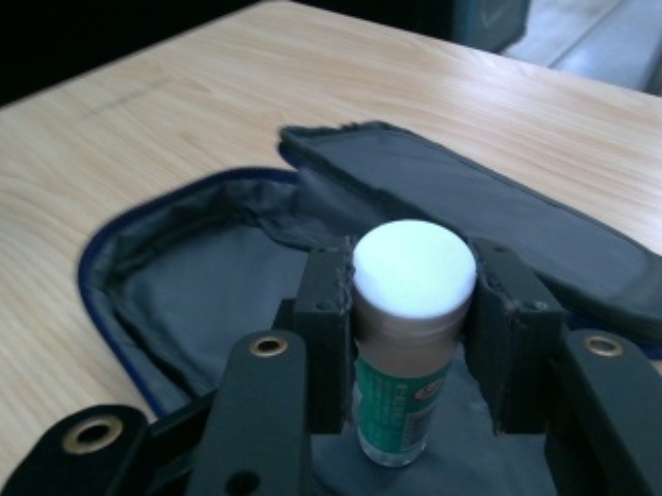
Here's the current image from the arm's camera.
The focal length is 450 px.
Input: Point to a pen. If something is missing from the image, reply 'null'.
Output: null
Input: Point column 298, row 244 to the glue stick at column 408, row 319, how far? In inches, please. If something is missing from the image, reply 'null'.
Output: 6.3 inches
Input: Which one is deeper in the image, point column 644, row 120 or point column 433, row 253?
Output: Point column 644, row 120.
Input: From the camera's point of view, which is nearer: point column 396, row 29 or point column 83, row 191?
Output: That's point column 83, row 191.
